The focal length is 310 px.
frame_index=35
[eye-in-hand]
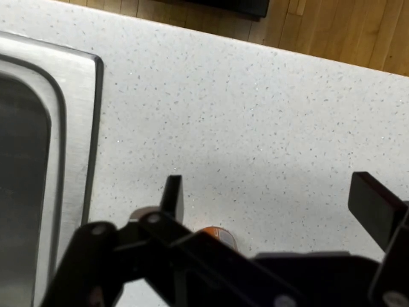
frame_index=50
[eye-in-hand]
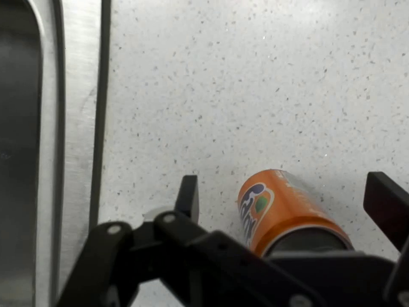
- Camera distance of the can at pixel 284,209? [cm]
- It's roughly 18.1 centimetres from the lens.
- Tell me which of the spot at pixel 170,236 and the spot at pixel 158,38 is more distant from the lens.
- The spot at pixel 158,38.
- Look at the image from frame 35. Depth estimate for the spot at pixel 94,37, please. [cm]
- Depth: 32.8 centimetres.
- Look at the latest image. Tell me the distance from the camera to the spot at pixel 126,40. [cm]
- Maybe 25.6 centimetres.
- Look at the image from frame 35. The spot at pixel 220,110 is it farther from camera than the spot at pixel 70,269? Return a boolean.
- true
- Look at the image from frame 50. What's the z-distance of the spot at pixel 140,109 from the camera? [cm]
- I'd say 26.5 centimetres.
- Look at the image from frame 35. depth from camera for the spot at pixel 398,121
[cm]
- 35.2 centimetres.
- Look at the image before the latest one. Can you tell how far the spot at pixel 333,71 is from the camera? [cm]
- That's 34.0 centimetres.
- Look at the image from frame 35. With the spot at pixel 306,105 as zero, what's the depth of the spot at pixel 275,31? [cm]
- The gap is 75.1 centimetres.
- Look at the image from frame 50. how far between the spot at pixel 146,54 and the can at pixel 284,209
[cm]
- They're about 16.7 centimetres apart.
